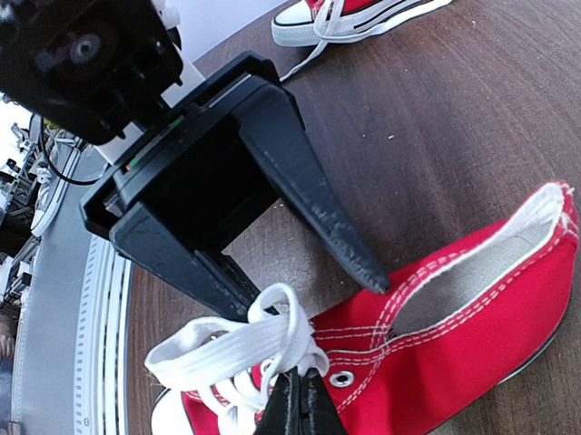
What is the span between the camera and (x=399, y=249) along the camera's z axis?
0.554ft

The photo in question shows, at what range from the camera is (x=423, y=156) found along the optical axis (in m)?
0.185

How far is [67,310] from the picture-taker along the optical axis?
355mm

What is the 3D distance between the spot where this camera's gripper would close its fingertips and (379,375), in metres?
0.037

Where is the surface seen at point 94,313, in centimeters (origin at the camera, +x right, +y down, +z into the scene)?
(-24.4, 11.9, 30.9)

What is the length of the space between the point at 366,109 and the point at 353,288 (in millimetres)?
139

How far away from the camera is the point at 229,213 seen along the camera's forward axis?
5.49 inches

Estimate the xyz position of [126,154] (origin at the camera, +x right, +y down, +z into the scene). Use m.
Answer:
(-0.070, -0.026, 0.114)

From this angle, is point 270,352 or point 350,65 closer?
point 270,352

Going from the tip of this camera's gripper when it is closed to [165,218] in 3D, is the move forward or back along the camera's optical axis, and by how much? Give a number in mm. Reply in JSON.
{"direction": "forward", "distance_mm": 23}

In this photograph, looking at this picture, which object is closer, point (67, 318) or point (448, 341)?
point (448, 341)

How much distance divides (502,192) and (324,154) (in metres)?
0.130

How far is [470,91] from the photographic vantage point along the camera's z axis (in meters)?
0.185

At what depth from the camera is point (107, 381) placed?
0.250 meters

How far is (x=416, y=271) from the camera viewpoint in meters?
0.099

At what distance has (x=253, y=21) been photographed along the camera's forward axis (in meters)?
0.439

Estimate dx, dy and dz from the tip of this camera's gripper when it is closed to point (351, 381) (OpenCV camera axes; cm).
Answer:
(2.1, 1.1, 1.6)

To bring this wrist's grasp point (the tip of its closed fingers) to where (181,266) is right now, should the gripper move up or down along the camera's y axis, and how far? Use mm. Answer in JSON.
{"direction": "up", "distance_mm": 38}

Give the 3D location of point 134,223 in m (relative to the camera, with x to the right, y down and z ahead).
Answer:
(-0.055, 0.003, 0.096)

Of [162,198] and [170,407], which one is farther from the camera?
[170,407]

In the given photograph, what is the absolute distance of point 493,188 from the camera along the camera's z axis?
0.500ft

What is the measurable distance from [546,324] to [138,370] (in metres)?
0.300

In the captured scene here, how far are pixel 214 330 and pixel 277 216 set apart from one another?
138 mm

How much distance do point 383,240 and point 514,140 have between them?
107mm

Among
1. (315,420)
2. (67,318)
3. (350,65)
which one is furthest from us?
(67,318)

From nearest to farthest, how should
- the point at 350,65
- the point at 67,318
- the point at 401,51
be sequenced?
the point at 401,51
the point at 350,65
the point at 67,318

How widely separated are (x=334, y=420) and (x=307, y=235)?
0.149 meters
